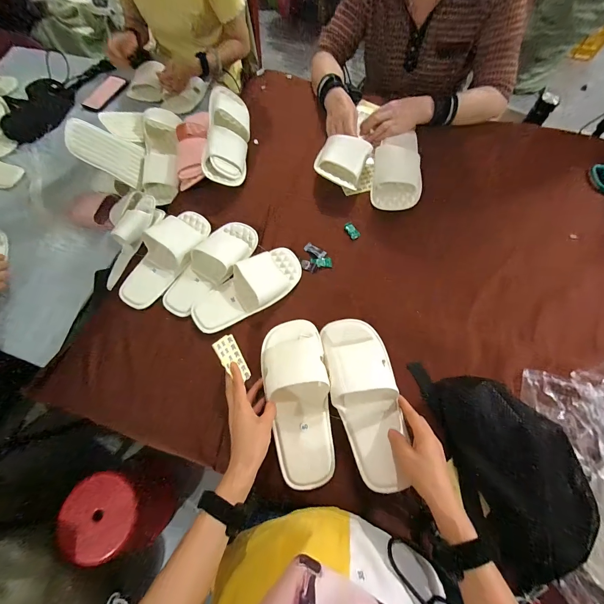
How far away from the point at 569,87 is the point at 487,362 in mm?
2252

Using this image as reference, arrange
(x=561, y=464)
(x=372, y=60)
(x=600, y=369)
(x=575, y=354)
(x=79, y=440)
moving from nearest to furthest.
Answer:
(x=561, y=464), (x=600, y=369), (x=575, y=354), (x=372, y=60), (x=79, y=440)

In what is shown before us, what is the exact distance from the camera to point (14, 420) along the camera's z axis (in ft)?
2.510

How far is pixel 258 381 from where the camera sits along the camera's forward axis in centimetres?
54.1

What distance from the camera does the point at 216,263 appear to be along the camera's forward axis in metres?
0.588

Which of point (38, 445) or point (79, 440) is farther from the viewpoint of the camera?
point (79, 440)

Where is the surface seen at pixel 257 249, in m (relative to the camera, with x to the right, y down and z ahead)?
(-0.094, -0.112, 0.630)

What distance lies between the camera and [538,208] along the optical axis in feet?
2.179

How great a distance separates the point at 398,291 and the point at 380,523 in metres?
0.395

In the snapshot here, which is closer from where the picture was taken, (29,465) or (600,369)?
(600,369)

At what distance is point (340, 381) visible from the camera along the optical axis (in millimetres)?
479

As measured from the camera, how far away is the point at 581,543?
406 mm

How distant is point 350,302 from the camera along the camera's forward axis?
594mm

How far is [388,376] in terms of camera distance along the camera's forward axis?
50.4 cm

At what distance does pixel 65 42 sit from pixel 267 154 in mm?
1247

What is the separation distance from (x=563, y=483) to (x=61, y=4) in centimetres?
202.9

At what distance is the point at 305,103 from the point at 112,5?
3.431 feet

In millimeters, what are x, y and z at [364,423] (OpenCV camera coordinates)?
(103, 202, 491)

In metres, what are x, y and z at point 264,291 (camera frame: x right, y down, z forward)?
(-0.074, -0.021, 0.575)

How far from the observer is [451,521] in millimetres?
348

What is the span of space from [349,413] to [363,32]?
95.5 cm

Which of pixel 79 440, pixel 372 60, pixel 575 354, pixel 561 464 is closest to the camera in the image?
pixel 561 464

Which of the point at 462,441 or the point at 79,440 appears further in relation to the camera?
the point at 79,440
